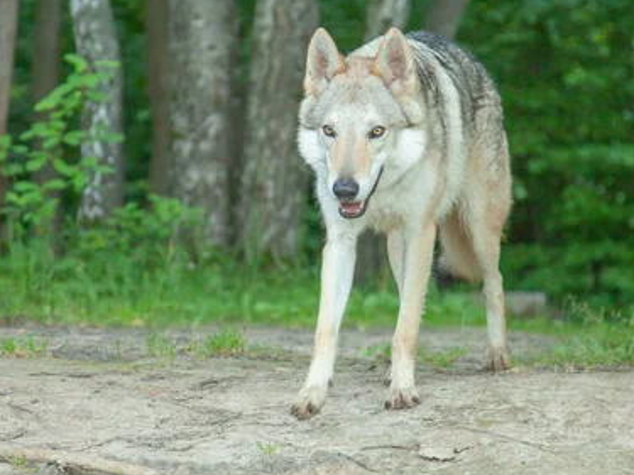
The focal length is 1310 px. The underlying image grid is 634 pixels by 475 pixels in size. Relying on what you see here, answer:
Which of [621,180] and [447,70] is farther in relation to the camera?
[621,180]

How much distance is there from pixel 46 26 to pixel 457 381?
9.30 metres

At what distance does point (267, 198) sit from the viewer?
12.5 metres

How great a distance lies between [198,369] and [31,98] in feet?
28.6

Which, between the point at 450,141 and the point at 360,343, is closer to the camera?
the point at 450,141

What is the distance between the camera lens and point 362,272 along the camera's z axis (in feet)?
45.2

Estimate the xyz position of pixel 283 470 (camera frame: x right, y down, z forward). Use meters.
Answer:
(-0.14, 0.94, 5.29)

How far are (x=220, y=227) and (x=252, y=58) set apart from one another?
1.65 m

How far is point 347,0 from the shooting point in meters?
17.2

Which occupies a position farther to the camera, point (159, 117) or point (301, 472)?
point (159, 117)

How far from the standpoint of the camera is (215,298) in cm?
1072

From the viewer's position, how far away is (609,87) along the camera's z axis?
16629 mm

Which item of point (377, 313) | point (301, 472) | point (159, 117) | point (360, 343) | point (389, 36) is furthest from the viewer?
point (159, 117)

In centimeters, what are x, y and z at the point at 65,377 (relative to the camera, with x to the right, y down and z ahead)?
(-127, 71, 659)

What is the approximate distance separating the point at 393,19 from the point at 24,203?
4429mm

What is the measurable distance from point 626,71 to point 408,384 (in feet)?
40.3

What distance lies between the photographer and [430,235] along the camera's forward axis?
6.55 metres

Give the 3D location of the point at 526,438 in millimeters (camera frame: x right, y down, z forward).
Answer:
(894, 858, 5569)

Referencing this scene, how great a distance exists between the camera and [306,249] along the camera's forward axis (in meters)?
16.3

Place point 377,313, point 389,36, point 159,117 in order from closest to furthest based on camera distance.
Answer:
point 389,36, point 377,313, point 159,117

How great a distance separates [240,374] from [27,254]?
161 inches

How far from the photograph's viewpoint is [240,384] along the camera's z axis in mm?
6606

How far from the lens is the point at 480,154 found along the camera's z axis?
24.5 ft
